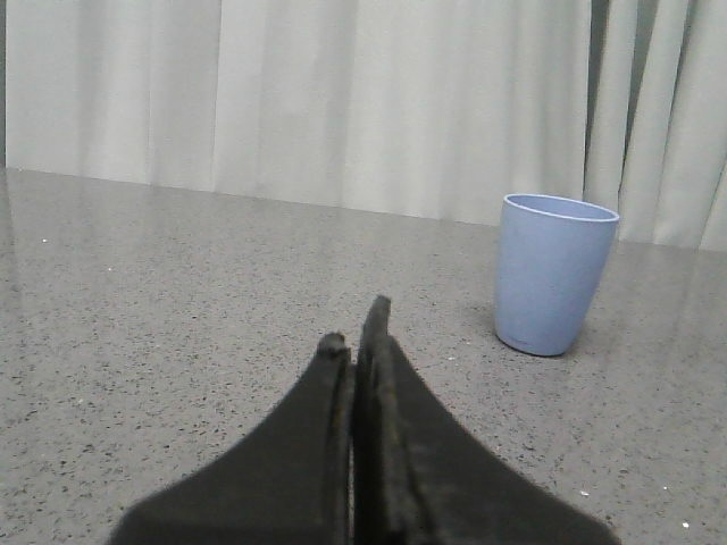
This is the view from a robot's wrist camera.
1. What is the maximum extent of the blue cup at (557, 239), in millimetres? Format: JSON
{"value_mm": 121}
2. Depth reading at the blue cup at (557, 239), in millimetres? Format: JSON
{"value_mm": 365}
